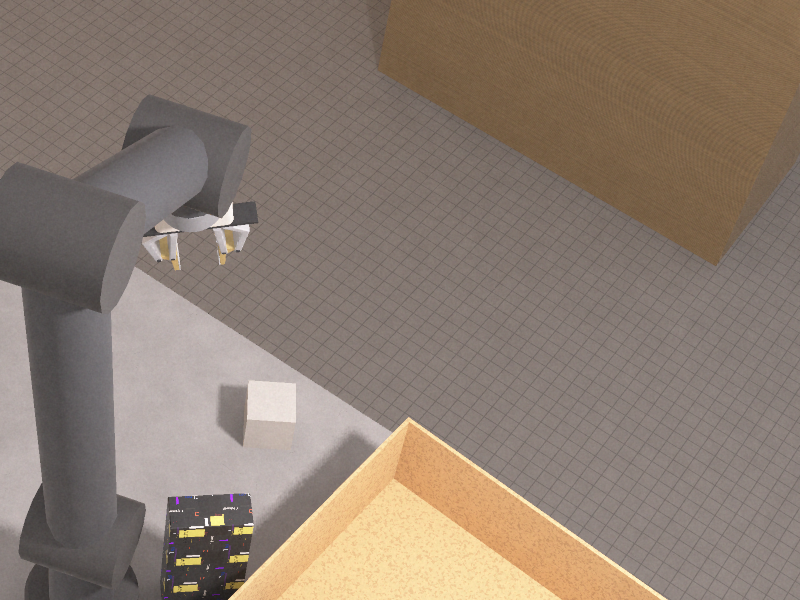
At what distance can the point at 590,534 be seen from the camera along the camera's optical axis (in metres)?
3.08

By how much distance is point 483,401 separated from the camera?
3243 millimetres

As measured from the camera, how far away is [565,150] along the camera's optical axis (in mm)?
3611

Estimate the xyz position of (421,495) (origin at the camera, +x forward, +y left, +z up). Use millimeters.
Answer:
(1986, -25, -231)

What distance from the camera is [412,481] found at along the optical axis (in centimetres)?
198.0

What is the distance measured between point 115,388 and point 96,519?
1.355ft

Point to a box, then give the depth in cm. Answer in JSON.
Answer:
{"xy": [206, 546], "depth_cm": 175.0}

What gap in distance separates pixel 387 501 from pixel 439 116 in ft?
6.14

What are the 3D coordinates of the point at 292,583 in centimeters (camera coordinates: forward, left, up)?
(188.9, 12.1, -31.9)

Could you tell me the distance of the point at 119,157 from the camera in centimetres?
142.2

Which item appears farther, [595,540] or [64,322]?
[595,540]

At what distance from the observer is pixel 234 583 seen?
181.8cm

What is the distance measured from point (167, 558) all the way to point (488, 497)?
1.234 ft

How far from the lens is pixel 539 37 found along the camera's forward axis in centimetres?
346.0

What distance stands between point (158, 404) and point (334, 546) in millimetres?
282

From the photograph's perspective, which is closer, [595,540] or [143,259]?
[595,540]

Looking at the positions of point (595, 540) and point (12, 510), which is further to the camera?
point (595, 540)

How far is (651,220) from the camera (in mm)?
3591
